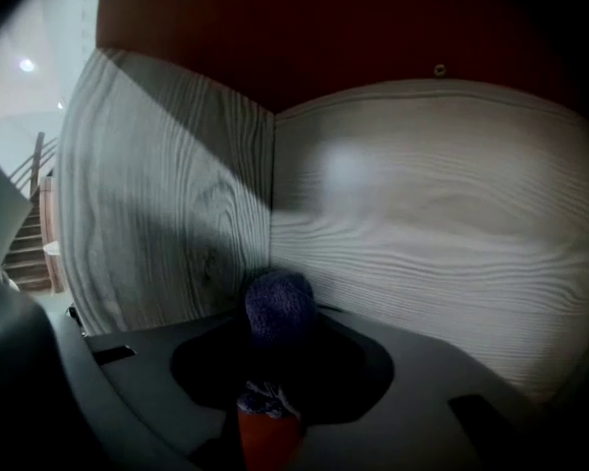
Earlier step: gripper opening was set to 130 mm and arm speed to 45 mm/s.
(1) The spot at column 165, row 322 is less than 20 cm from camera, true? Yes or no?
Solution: yes
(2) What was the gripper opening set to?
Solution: The gripper opening was set to 130 mm.
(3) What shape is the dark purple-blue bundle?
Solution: It is a rounded lump.
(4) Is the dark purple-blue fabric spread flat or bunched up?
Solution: Bunched up.
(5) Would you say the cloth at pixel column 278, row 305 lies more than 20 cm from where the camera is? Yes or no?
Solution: no
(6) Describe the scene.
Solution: A wrist or gripper camera looks into a corner formed by two pale wood-grain panels, with a dark red surface above. A dark bluish-purple, fabric-like bundle sits low in the middle, near dark gripper parts and an orange-red piece. At the left edge, a brighter room with a staircase is visible.
